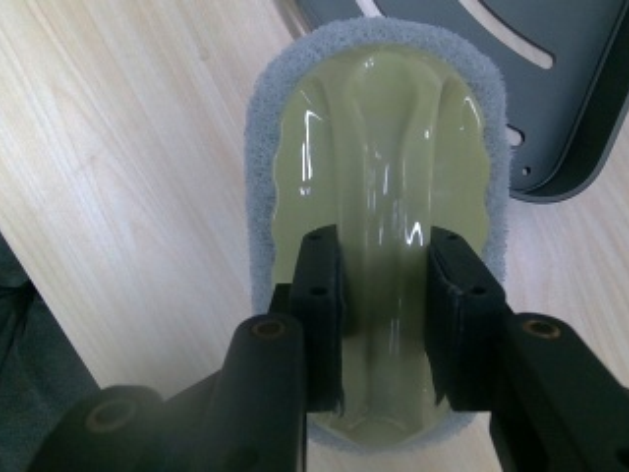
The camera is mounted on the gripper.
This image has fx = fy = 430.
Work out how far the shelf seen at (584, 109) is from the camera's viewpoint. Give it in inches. It's 8.1 inches away.
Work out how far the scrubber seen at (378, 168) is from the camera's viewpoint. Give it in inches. It's 3.6 inches away.
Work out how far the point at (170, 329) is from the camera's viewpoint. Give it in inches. It's 9.9 inches away.
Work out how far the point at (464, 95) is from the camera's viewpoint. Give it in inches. It's 3.9 inches away.
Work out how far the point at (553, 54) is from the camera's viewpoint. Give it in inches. It's 8.1 inches away.
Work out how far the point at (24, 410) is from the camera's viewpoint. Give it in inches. It's 14.5 inches away.
